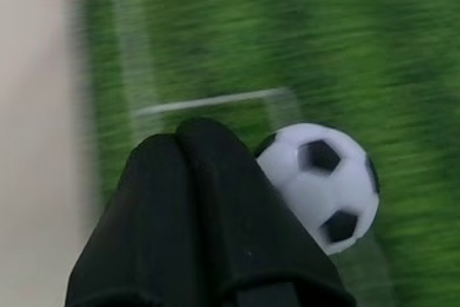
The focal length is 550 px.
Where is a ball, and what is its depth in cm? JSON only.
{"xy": [321, 184], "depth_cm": 9.5}
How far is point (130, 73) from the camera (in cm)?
13.1
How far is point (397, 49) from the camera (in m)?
0.132
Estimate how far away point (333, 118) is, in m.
0.123
